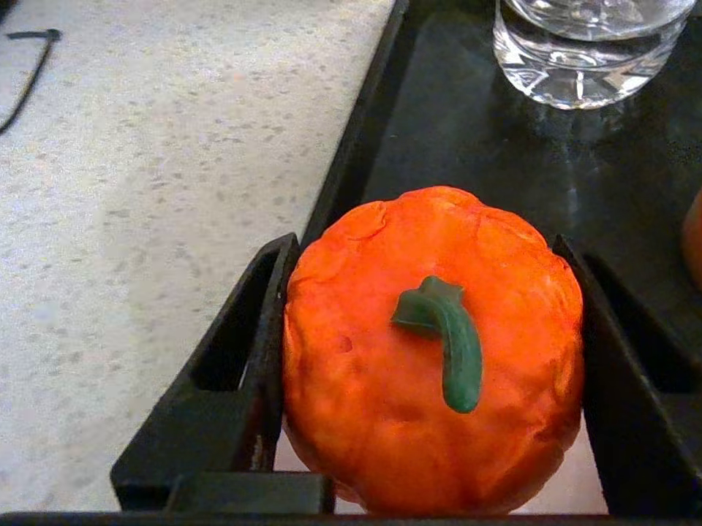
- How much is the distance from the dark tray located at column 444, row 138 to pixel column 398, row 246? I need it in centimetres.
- My estimate is 10.0 cm.
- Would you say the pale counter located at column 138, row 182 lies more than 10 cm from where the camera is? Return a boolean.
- true
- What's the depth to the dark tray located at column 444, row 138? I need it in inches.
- About 7.0 in.
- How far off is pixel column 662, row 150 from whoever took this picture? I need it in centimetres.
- Roughly 15.7 cm from the viewpoint.
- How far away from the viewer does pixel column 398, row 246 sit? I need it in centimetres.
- That's 9.2 cm.
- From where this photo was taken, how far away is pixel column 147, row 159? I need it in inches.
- Somewhere near 8.0 in.
